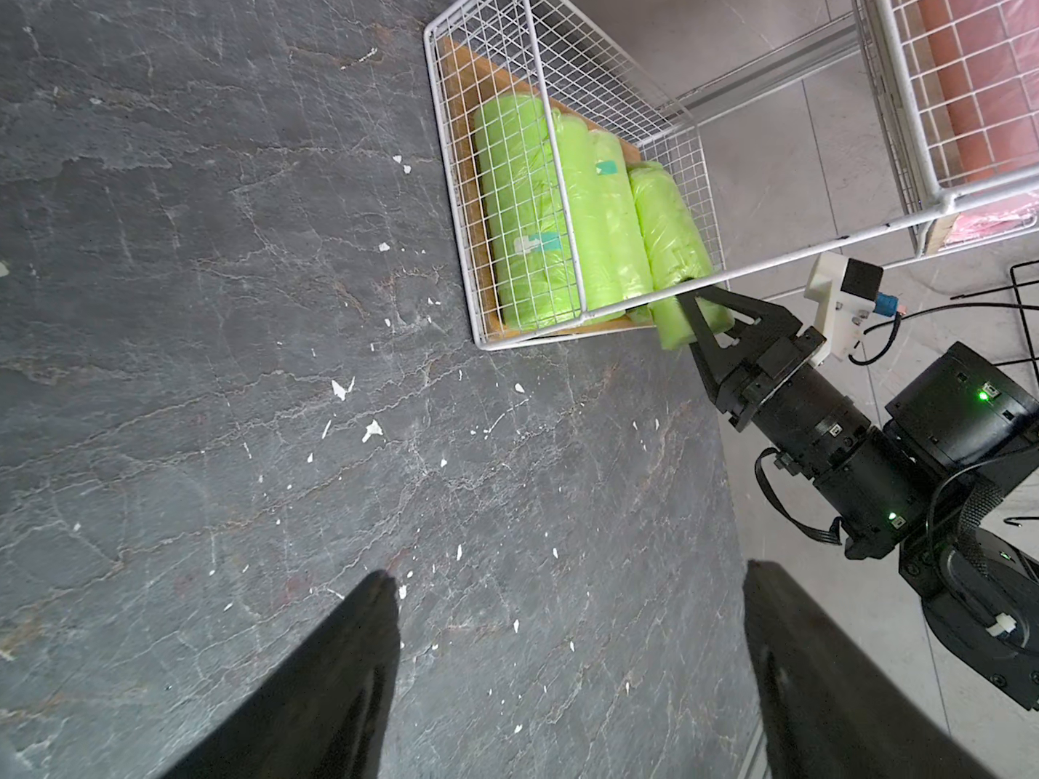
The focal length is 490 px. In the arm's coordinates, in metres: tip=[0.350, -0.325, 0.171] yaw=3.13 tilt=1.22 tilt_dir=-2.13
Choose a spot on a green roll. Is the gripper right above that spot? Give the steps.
Green roll: at (529, 244)
Spot straight below the gripper: (222, 592)
Offset right in the picture ≈ 0.092 m
Offset up in the picture ≈ 0.171 m
Picture right, in the arm's axes = (cos(yaw), sin(yaw)) = (cos(3.13), sin(3.13)) = (-1.000, 0.012)
Picture up, in the arm's axes = (-sin(yaw), cos(yaw)) = (-0.012, -1.000)
Move = offset right · picture right + offset up · picture up = 0.092 · (-1.000, 0.012) + 0.171 · (-0.012, -1.000) = (-0.094, -0.170) m
New position = tip + move = (0.350, -0.325) + (-0.094, -0.170) = (0.256, -0.495) m
Length of the move = √((-0.094)² + (-0.170)²) = 0.194 m
Lined up (within 0.02 m)? 0.194 ≥ 0.02, so no
